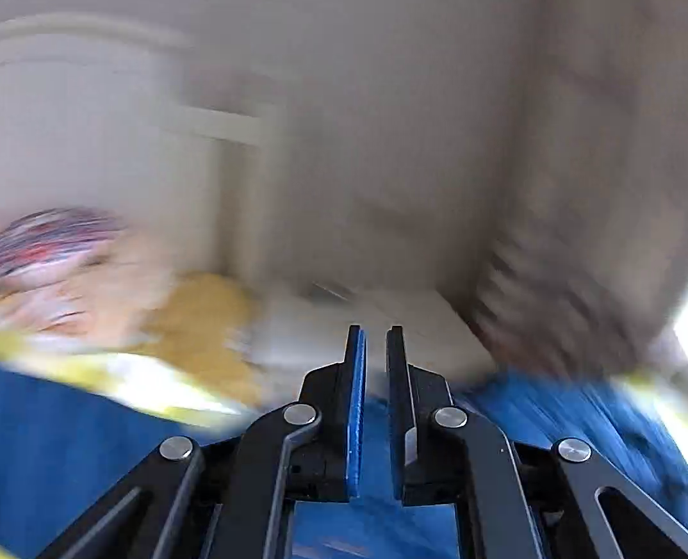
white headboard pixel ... (54, 107)
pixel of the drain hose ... not visible
